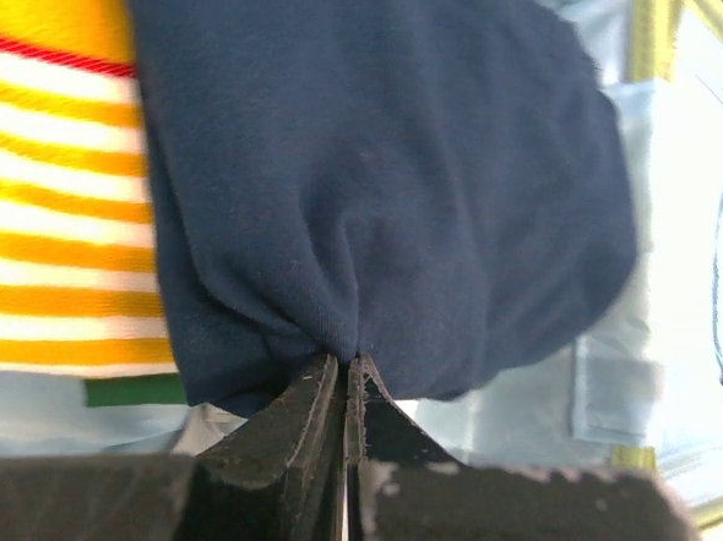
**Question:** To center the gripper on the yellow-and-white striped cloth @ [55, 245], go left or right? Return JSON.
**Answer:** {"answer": "left"}

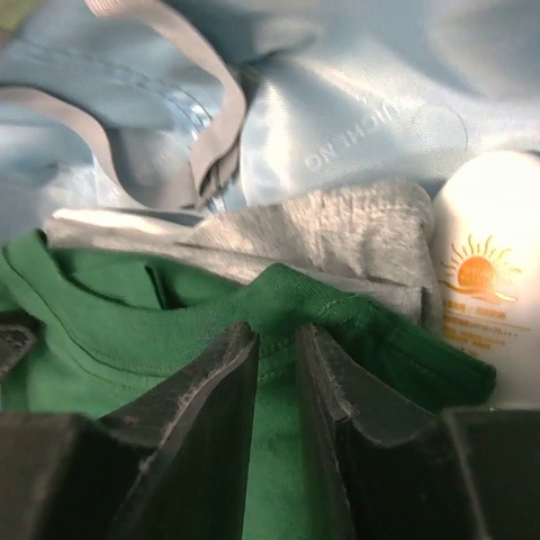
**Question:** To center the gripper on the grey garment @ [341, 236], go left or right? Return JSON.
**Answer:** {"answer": "right"}

